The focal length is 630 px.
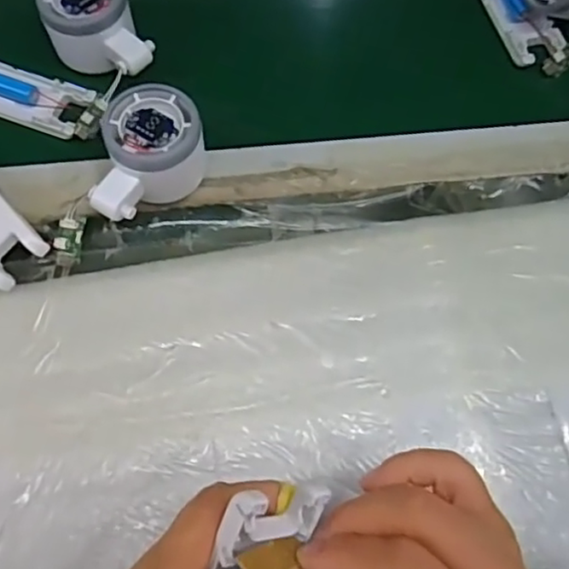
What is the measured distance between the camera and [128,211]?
37.7cm

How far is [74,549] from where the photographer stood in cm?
34.4

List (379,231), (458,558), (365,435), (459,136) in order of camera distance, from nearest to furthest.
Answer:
1. (458,558)
2. (365,435)
3. (379,231)
4. (459,136)

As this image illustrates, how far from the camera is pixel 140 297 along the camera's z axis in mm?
388

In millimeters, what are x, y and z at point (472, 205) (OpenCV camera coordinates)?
(124, -53, 415)

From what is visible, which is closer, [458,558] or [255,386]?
[458,558]

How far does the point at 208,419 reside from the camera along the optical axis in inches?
14.48

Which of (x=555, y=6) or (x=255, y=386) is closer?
(x=255, y=386)

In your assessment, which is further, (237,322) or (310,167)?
(310,167)

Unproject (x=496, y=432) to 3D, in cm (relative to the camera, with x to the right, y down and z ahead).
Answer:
(12.1, 8.5, 36.5)

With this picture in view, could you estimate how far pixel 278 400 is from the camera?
14.64 inches

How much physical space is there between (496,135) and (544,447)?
0.215m

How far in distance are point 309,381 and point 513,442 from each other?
0.121 m

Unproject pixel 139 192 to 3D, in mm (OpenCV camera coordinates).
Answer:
(-89, -56, 382)

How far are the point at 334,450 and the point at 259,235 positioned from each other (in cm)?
14.1

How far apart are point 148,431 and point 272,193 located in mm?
169

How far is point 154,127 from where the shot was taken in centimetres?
37.6

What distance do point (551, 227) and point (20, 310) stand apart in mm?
337

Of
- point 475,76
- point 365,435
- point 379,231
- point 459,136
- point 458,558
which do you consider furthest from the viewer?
point 475,76

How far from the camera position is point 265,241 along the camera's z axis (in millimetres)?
405

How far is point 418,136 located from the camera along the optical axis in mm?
441

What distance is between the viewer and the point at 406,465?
0.276m

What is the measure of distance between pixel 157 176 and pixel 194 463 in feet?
0.593
